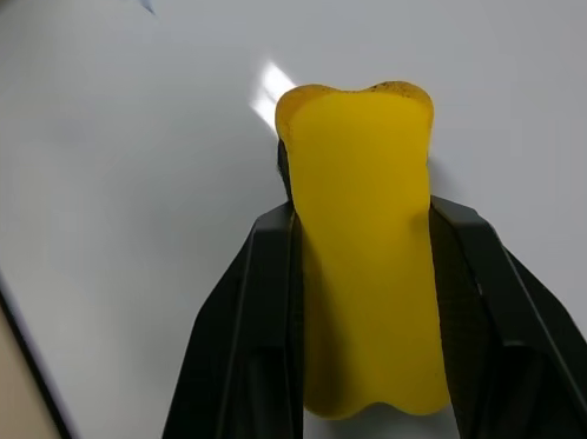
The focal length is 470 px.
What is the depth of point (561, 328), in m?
0.065
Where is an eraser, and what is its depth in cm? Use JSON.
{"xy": [362, 247], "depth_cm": 9.3}
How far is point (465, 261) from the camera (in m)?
0.074
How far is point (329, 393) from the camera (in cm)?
8.8
